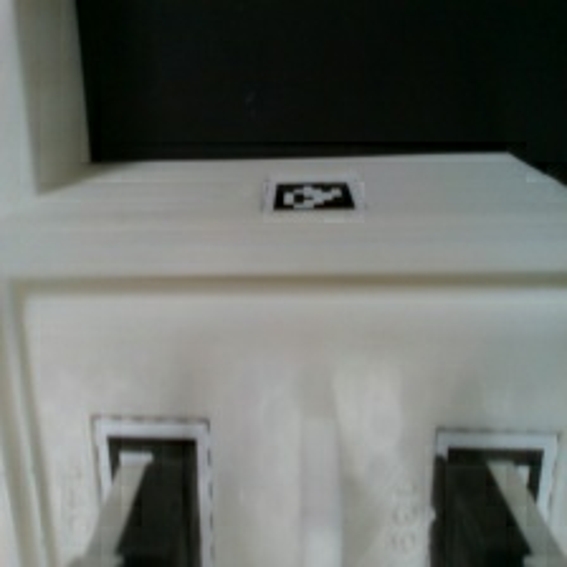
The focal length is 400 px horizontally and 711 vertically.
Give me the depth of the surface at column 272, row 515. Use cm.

8.9 centimetres

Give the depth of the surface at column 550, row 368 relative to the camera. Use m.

0.079 metres

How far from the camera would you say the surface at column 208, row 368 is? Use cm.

8.3 centimetres

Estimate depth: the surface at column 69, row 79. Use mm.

119 millimetres

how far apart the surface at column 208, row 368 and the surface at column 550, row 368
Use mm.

69 millimetres

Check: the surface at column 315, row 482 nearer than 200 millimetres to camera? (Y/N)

Y

